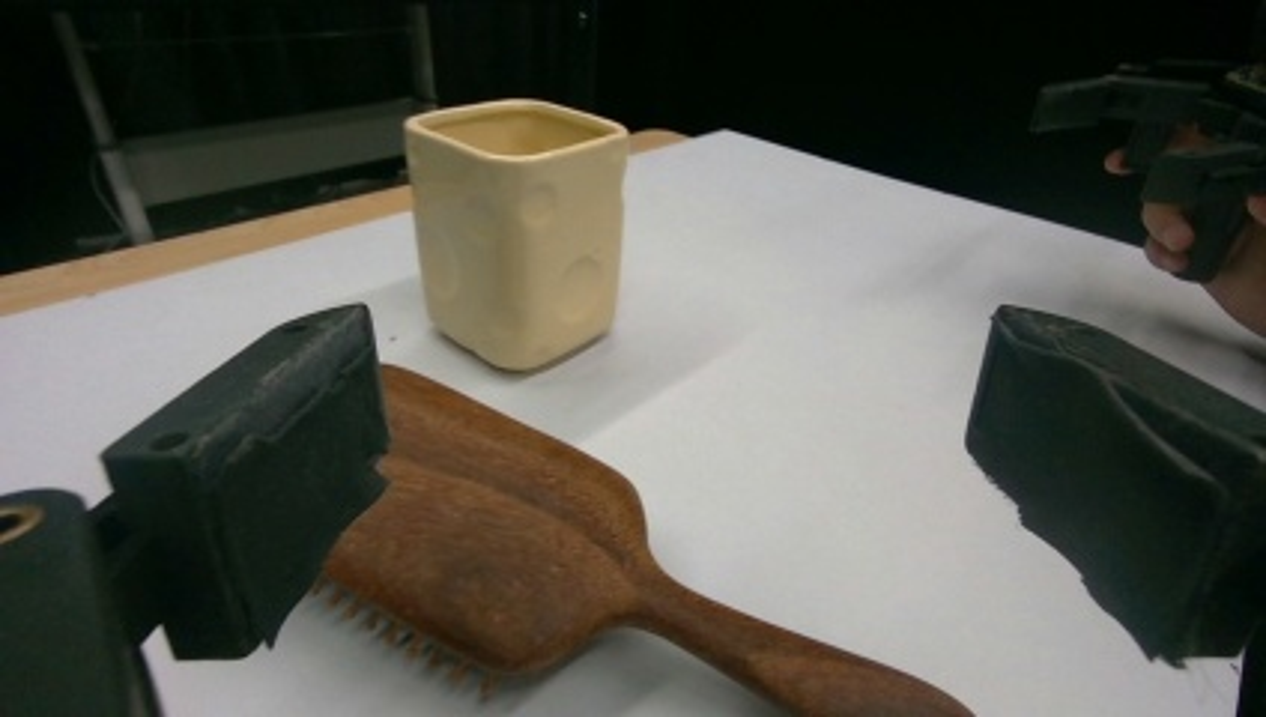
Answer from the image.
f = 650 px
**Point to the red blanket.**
I can't answer that: there isn't a red blanket in the photo.

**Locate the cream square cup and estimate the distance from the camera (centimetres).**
(515,225), 27.1 cm

